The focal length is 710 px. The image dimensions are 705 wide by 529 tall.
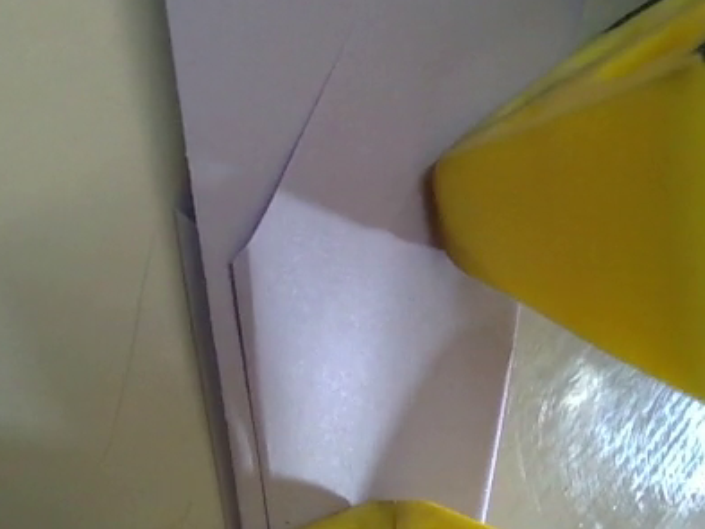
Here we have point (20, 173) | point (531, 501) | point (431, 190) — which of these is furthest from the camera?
point (531, 501)

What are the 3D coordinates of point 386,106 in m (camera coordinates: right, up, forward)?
(0.004, 0.019, 0.084)

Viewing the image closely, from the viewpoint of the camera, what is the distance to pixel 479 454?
106 mm

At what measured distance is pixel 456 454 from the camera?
0.336 feet

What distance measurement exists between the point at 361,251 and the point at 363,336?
0.42 inches

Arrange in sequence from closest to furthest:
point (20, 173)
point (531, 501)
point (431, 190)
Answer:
point (20, 173) < point (431, 190) < point (531, 501)

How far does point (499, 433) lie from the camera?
108mm

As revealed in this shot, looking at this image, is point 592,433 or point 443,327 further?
point 592,433

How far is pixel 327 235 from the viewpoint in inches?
3.22

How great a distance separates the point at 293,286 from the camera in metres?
0.08

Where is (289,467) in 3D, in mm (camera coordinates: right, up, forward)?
(-7, -24, 83)

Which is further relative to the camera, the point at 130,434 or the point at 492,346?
the point at 492,346

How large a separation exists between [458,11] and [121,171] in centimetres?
4.8

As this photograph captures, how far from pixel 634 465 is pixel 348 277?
3.44 inches

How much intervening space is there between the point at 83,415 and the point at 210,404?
1.3cm

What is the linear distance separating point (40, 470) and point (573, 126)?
0.06 m

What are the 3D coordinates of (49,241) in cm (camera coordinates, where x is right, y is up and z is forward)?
(-2.7, 0.2, 6.3)

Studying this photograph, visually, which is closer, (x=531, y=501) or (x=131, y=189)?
(x=131, y=189)

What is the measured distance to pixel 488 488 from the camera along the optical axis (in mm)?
109

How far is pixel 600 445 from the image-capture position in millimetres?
128

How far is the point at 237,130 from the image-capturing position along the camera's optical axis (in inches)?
2.86

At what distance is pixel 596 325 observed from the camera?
0.07 meters

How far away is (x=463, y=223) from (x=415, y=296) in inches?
0.51
